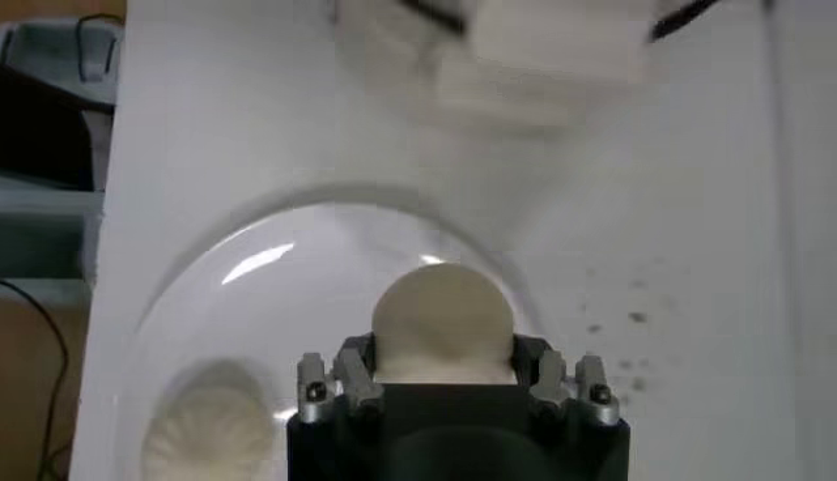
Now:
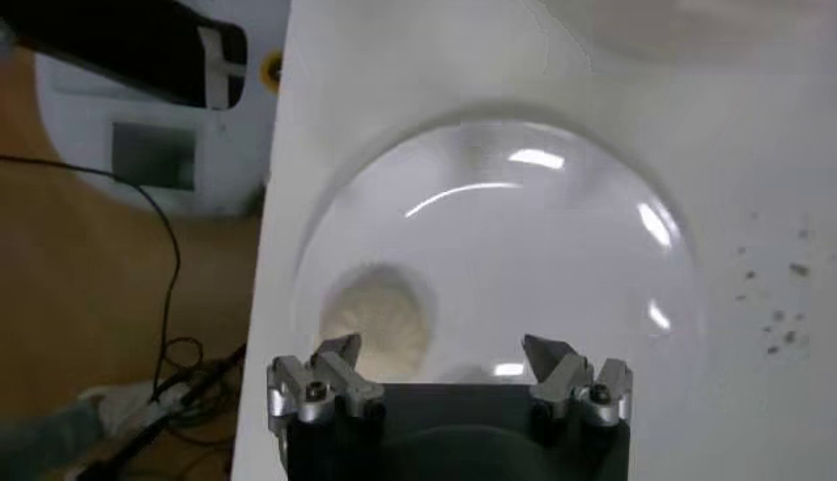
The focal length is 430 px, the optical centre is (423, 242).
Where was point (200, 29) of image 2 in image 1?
[84, 113]
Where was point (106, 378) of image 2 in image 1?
out of view
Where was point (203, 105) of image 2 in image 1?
[91, 188]
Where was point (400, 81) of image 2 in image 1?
[234, 170]
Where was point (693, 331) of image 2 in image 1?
hidden
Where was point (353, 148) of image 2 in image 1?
[187, 240]
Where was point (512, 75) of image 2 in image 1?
[346, 156]
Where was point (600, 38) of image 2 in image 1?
[428, 117]
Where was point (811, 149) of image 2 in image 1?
[630, 206]
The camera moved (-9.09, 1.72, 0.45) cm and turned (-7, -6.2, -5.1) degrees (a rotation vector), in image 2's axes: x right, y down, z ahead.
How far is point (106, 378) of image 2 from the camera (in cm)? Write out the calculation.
Match in image 1: out of view, so can't triangulate
Depth by eye ~ 105.6 cm
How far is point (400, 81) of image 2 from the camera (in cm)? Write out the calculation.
Match in image 1: (234, 170)
Lens distortion: small
Without the rotation = (234, 170) rotated by (7, 6.2, 5.1) degrees = (292, 104)
Disparity in x = 292 - 400 = -108 px
Pixels from centre = 292 - 423 = -131 px
Depth = (focal length * move right - pixels from centre * move ahead) / disparity = (430 * (-9.09) - (-131) * 0.45) / (-108) = (-3908.7 - (-58.95)) / (-108) = -3849.75 / (-108) = 35.6 cm
